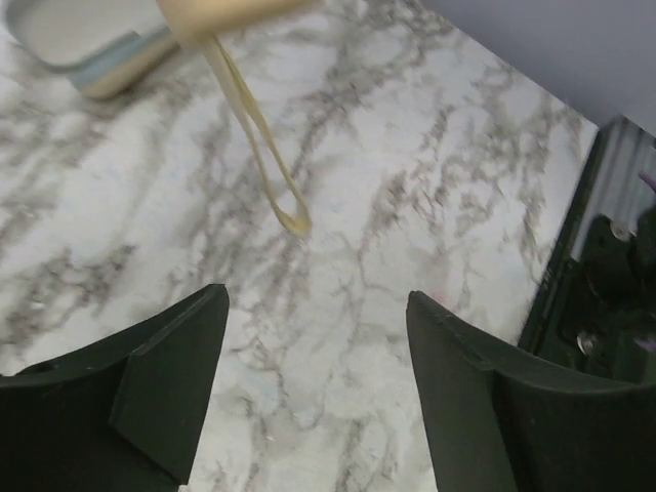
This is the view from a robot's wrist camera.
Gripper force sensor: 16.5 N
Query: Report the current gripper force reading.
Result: The gripper force reads 16.5 N.
Query: Robot, is the beige strap located at (261,153) under 6 in from your finger tips? Yes or no?
Result: no
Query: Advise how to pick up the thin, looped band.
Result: Pinch it gently near the bottom.
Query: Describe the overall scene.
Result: Two dark gripper fingers reach over a white surface with grey marbling. A thin, yellowish loop hangs down from a blurry tan object near the top, and part of a pale container sits at the upper left. Some dark equipment with a ridged grey part is visible at the right edge.
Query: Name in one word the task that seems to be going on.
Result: Grasping
